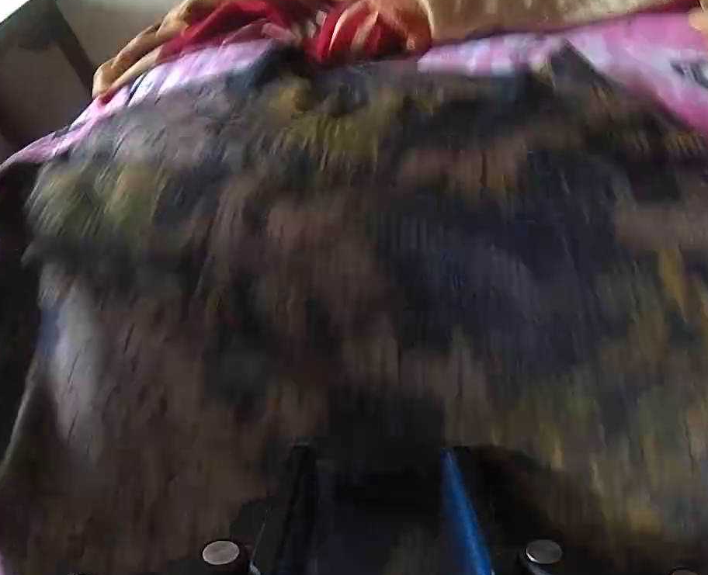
- more remote of point (560, 303) and point (191, 68): Point (191, 68)
- more remote of point (636, 12) and point (698, 428): Point (636, 12)
- more remote of point (216, 278) and point (505, 384): Point (216, 278)
- point (560, 303) to point (698, 428) straight line: 5 centimetres
- depth at point (533, 49): 20 centimetres
- Distance (point (533, 49), point (191, 68)): 22 centimetres
- point (636, 12)–point (216, 278) distance: 26 centimetres
